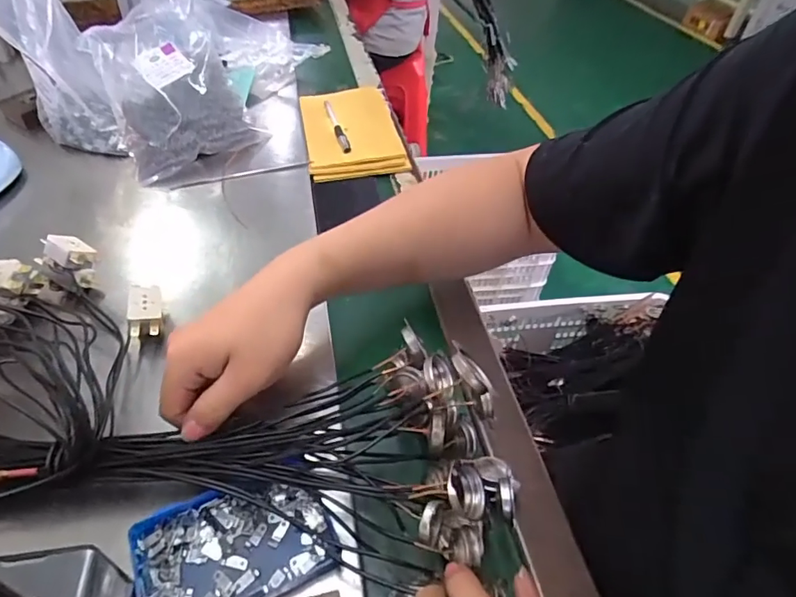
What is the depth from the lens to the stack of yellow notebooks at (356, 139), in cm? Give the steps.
Edge pixels: (306, 146), (401, 131)
Real size across the line of sight ≈ 13.6 cm
Size in the image = √((401 − 306)² + (146 − 131)²) = 96 px
Focal length ≈ 500 px
Depth = focal length × real size ÷ size in the image = 500 × 13.6 ÷ 96 = 70.8 cm
